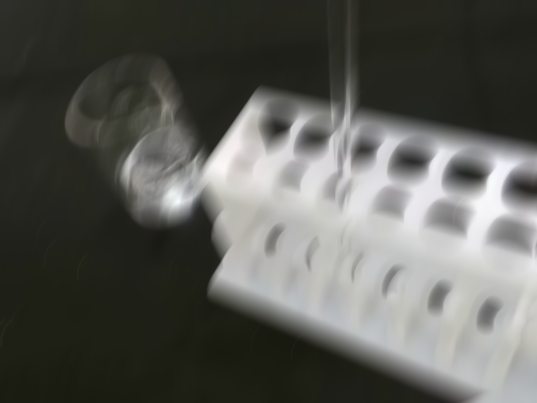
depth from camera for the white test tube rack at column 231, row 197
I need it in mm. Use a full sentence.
The white test tube rack at column 231, row 197 has a depth from the camera of 304 mm.
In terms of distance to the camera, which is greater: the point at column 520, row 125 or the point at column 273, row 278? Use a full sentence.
Between the point at column 520, row 125 and the point at column 273, row 278, the object deeper in the scene is the point at column 520, row 125.
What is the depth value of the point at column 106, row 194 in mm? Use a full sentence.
From where the picture was taken, the point at column 106, row 194 is about 428 mm away.
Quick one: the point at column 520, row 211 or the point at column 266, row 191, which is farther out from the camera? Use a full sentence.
Seen from the camera, of the point at column 266, row 191 and the point at column 520, row 211 the further one is the point at column 266, row 191.
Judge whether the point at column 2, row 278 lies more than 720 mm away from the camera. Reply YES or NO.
NO
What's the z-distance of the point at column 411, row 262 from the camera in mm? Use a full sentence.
Looking through the camera, the point at column 411, row 262 is about 327 mm away.
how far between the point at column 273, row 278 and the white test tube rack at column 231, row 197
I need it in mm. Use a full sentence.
From the point at column 273, row 278 to the white test tube rack at column 231, row 197 it is 57 mm.
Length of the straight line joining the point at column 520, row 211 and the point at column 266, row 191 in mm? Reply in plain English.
Straight-line distance, the point at column 520, row 211 to the point at column 266, row 191: 125 mm.
